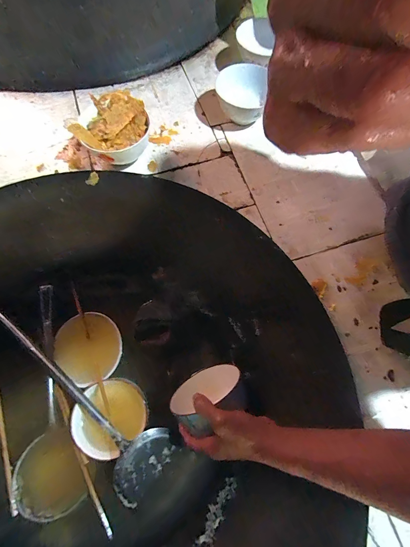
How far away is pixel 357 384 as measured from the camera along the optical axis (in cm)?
36.9

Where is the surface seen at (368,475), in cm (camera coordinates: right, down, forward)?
(16.2, 20.0, 25.5)

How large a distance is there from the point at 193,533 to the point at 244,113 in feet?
2.363

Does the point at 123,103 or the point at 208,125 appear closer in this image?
the point at 123,103

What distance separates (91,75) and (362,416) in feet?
2.665

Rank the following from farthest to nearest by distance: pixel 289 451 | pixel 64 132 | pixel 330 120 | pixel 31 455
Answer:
pixel 64 132, pixel 31 455, pixel 289 451, pixel 330 120

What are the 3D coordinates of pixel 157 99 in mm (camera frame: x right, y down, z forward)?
(-103, -381, 561)

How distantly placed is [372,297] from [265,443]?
27.7cm

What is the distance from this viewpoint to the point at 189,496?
42.5 centimetres

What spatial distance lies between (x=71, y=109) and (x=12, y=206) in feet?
0.809

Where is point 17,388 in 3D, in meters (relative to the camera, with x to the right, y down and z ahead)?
(-0.373, 0.228, 0.511)

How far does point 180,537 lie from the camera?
1.309 feet

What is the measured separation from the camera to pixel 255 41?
562 mm

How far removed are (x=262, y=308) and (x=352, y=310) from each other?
0.477 feet

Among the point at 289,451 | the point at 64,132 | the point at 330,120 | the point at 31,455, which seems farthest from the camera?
the point at 64,132

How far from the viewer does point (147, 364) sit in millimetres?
493

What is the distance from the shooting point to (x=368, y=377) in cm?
37.3

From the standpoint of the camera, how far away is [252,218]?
18.30 inches

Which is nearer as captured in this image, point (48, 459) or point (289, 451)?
point (289, 451)

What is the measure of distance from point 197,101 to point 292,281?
1.434 feet

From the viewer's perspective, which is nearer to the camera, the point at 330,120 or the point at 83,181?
the point at 330,120

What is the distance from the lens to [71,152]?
0.506 m

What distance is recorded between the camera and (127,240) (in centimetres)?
52.9
